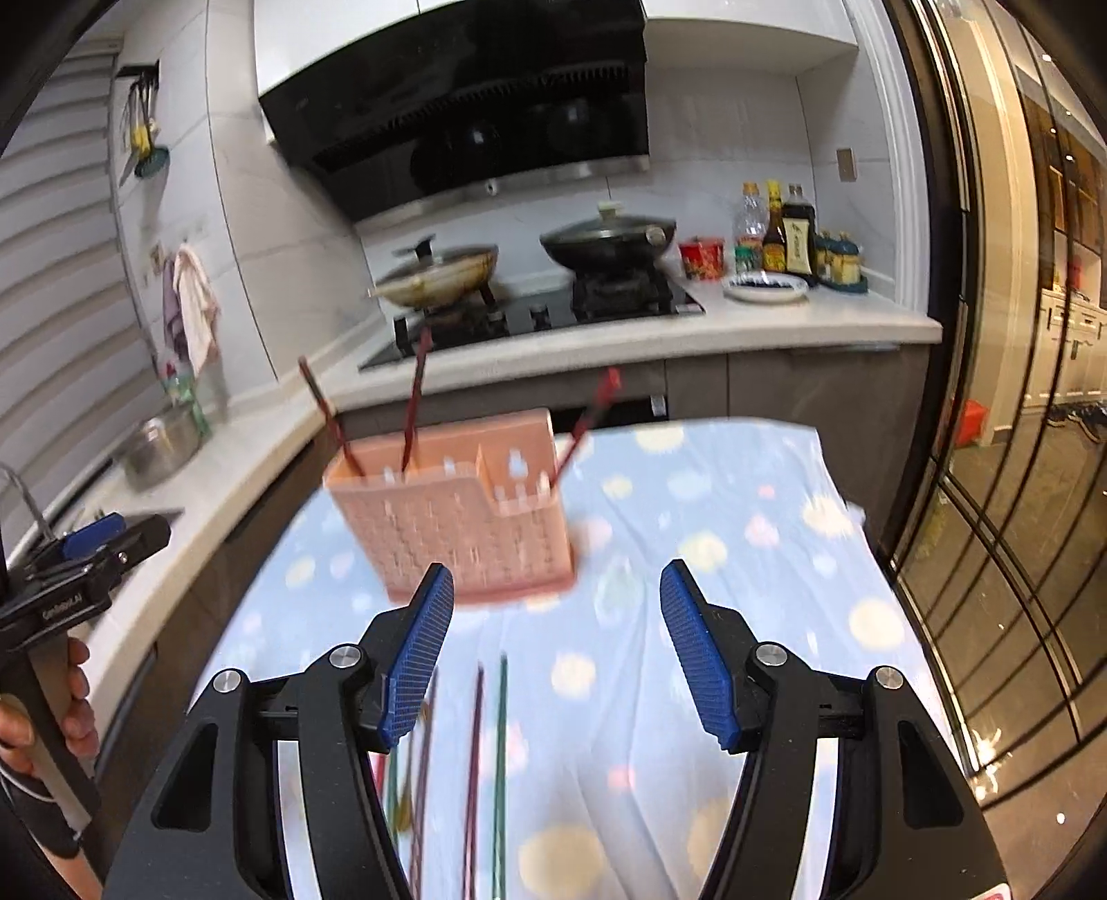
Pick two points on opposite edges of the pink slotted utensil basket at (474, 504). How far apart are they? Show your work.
True size ≈ 15.6 cm
Edges: (433, 426), (461, 602)
Size in the image = √((461 − 433)² + (602 − 426)²) = 178 px
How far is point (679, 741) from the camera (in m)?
0.23
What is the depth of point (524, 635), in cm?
33.3
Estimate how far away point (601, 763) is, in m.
0.23
